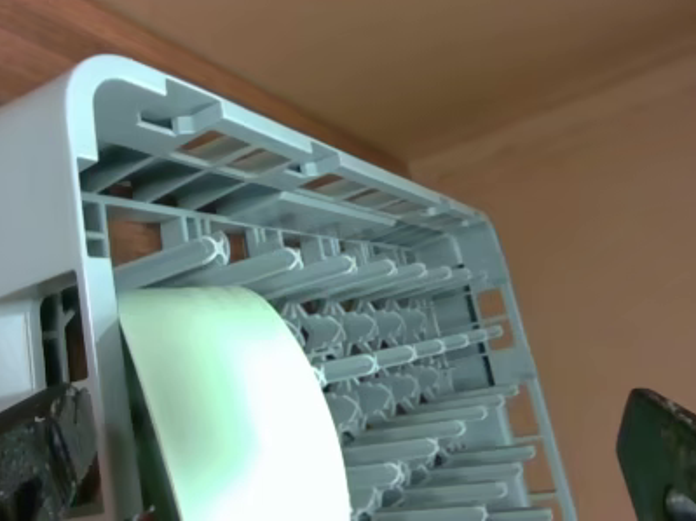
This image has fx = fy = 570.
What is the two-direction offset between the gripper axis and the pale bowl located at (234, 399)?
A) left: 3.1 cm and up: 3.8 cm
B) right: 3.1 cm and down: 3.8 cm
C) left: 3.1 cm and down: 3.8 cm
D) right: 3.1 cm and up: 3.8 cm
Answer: C
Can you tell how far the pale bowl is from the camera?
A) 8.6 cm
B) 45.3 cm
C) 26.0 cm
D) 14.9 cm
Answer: D
